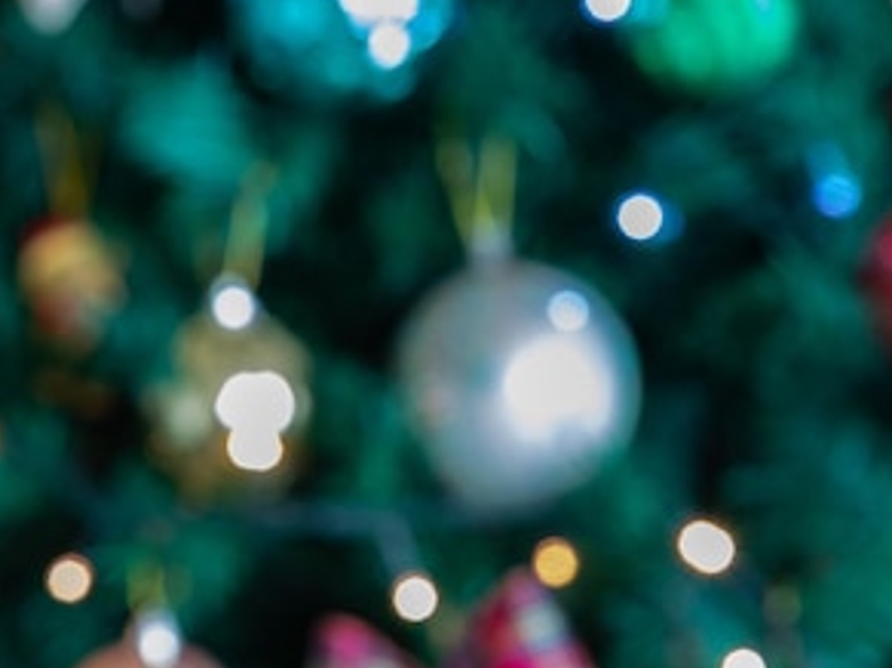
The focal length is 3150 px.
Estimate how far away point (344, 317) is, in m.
1.109
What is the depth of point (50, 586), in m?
1.061
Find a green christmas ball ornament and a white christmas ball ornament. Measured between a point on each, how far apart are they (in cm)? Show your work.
Green christmas ball ornament: at (715, 10), depth: about 102.4 cm
White christmas ball ornament: at (516, 384), depth: about 100.3 cm
Gap in the image plane: about 13.8 cm
Depth gap = 102.4 - 100.3 = 2.1 cm
Distance = sqrt(gap in the image plane^2 + depth gap^2) = sqrt(13.8^2 + 2.1^2) = 14.0 cm
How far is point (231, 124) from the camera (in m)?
1.042
